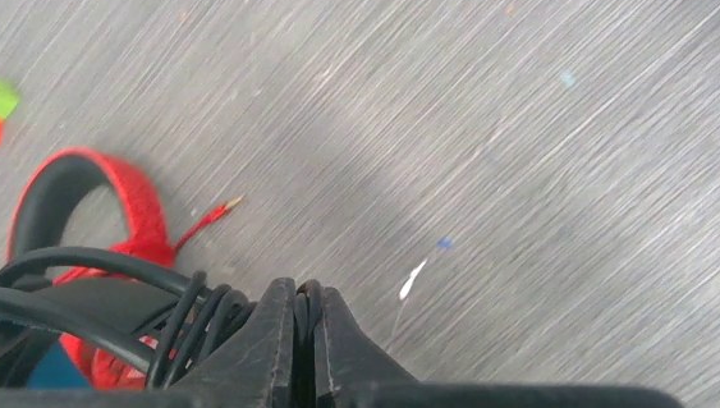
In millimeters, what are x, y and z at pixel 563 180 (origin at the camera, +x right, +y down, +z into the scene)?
(111, -12, 316)

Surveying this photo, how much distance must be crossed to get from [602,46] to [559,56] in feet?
0.07

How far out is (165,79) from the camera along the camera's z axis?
411mm

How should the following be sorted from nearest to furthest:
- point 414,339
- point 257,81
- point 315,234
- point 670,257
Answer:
point 670,257, point 414,339, point 315,234, point 257,81

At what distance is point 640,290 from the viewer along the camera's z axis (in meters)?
0.30

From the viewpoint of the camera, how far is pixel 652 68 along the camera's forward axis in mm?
308

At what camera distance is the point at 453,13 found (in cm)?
34.6

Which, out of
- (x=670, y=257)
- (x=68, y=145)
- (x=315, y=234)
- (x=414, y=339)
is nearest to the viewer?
(x=670, y=257)

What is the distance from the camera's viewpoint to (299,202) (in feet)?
1.20

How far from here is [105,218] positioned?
0.42m

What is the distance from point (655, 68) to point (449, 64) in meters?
0.11

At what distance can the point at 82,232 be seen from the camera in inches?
16.60

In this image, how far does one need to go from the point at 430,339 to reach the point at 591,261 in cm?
9.9

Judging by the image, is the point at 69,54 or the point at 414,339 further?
the point at 69,54

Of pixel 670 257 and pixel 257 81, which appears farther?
pixel 257 81

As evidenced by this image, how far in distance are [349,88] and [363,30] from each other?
1.53 inches

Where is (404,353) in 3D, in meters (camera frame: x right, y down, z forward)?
(0.026, 0.091, 0.333)

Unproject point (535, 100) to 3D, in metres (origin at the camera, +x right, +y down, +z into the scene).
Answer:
(0.098, -0.058, 0.325)

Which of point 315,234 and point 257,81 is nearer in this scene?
point 315,234

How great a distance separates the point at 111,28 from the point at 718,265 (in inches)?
17.29

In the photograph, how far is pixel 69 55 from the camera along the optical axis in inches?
17.54

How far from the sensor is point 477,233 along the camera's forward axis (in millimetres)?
327

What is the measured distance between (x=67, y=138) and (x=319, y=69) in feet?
0.74
